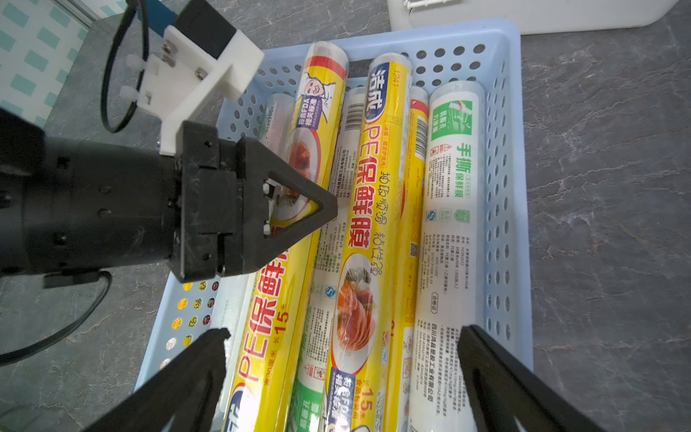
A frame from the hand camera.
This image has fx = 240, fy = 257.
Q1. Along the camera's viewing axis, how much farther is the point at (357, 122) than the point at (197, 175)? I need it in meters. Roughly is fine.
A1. 0.13 m more distance.

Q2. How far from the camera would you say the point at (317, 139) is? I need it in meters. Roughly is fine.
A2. Somewhere near 0.19 m.

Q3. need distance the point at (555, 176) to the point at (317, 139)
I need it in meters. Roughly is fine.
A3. Around 0.21 m.

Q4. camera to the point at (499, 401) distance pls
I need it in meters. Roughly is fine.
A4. I'd estimate 0.08 m.

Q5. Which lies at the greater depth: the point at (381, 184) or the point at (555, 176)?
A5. the point at (555, 176)

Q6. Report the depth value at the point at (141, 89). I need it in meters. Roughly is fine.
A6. I'd say 0.13 m.

